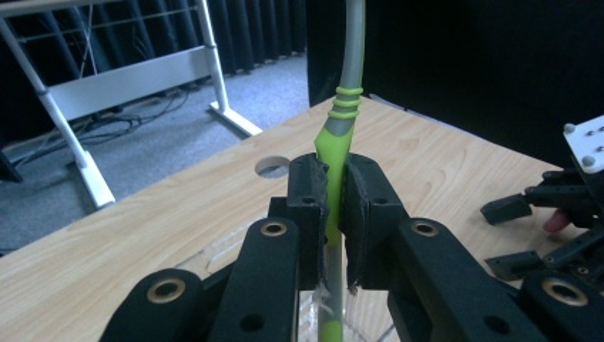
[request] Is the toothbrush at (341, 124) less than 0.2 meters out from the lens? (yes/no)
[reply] Yes
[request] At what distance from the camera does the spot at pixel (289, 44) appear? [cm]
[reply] The camera is 248.5 centimeters from the spot at pixel (289, 44).
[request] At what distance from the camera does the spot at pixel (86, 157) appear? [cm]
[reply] Looks like 142.1 centimeters.
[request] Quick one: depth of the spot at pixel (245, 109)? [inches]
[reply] The depth is 71.6 inches.
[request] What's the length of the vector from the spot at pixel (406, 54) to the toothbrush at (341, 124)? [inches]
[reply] My estimate is 47.0 inches.
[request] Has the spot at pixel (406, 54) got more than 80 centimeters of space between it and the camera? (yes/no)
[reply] Yes
